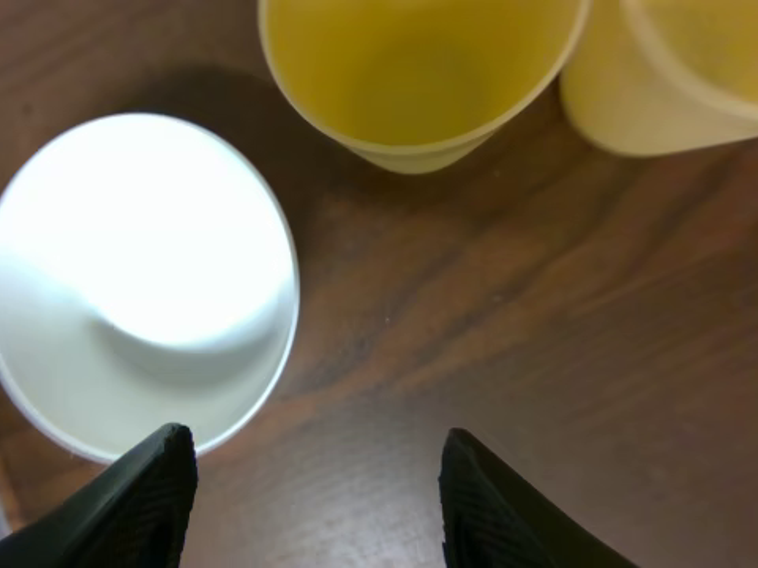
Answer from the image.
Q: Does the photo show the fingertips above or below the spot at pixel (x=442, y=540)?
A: above
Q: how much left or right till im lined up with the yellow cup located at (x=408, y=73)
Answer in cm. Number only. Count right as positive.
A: 3.7
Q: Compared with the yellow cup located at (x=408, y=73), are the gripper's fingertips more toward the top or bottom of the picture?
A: bottom
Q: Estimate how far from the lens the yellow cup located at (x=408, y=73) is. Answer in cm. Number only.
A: 20.0
